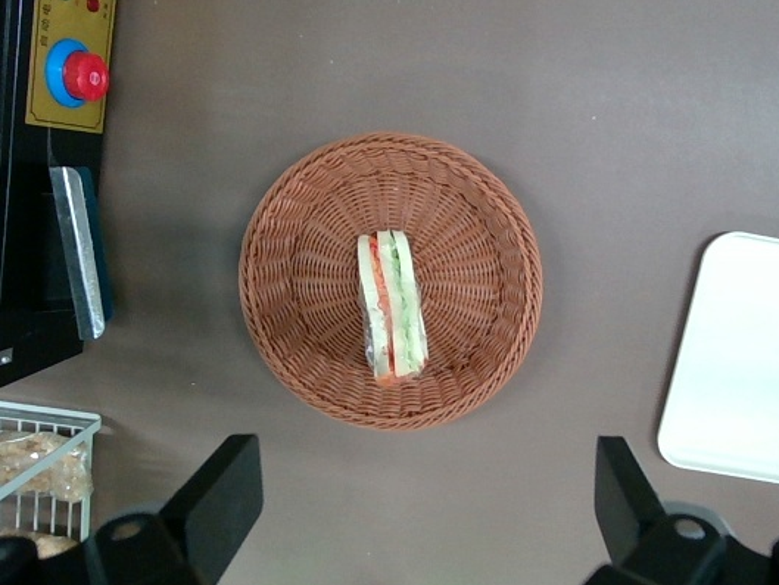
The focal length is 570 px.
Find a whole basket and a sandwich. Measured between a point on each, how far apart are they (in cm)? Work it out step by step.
Whole basket: pixel (295, 342), depth ≈ 58.7 cm
Sandwich: pixel (390, 305), depth ≈ 51.6 cm
Difference across the image ≈ 11.7 cm
Depth difference = 58.7 − 51.6 = 7.1 cm
Distance = √(difference across the image² + depth difference²) = √(11.7² + 7.1²) = 13.7 cm
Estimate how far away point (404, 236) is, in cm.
56.2
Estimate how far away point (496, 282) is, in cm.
58.7
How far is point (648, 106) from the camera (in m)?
0.567
